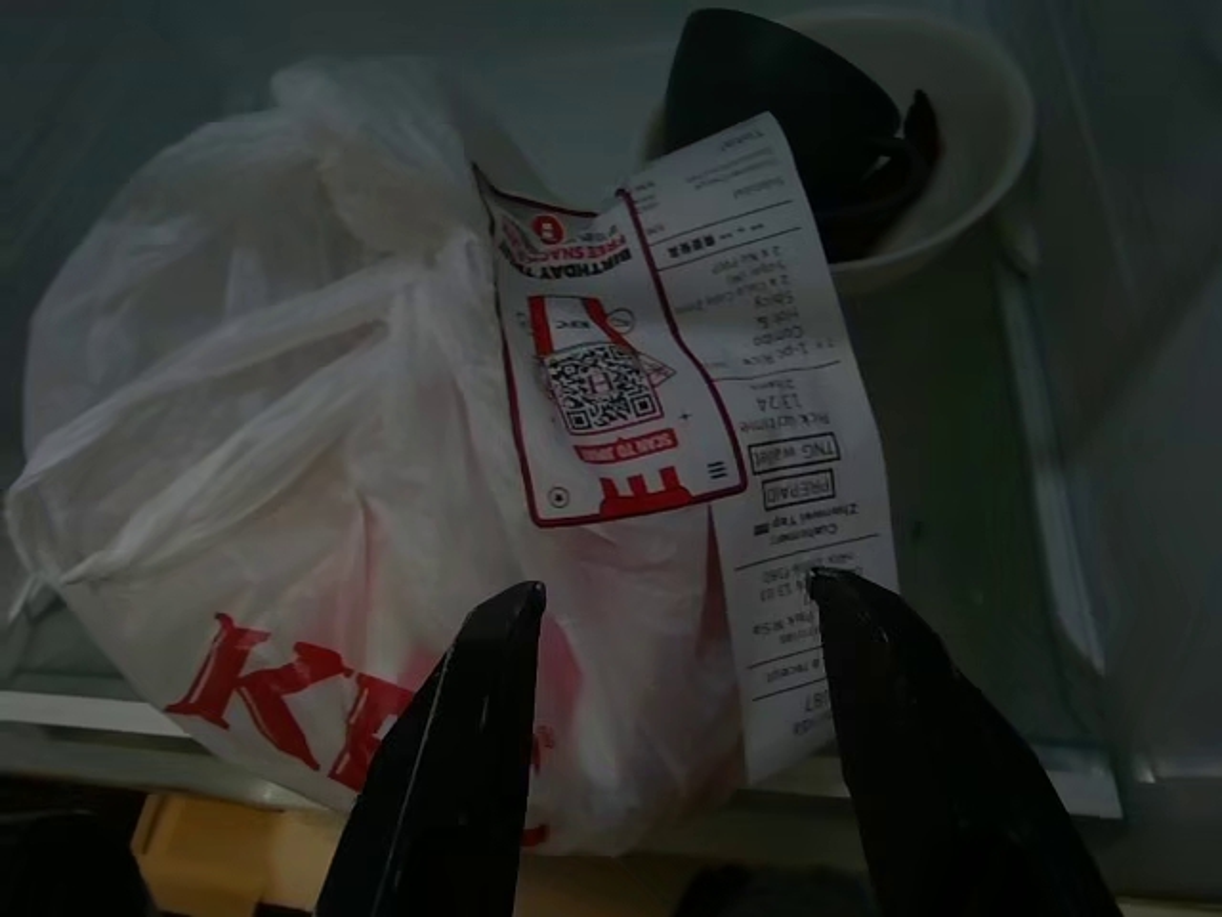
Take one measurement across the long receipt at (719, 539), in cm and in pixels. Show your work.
Physical span ≈ 17.1 cm
Edge pixels: (632, 179), (775, 770)
Apparent span = √((775 - 632)² + (770 - 179)²) = 608 px
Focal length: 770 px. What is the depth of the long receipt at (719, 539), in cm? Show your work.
Distance from the camera = focal length × physical span / apparent span = 770 × 17.1 / 608 = 21.7 cm
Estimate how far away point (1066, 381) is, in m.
0.28
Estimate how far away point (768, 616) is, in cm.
19.7
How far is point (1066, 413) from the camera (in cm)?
27.5
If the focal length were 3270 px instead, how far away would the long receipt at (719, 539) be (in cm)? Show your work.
Distance from the camera = focal length × physical span / apparent span = 3270 × 17.1 / 608 = 92.0 cm
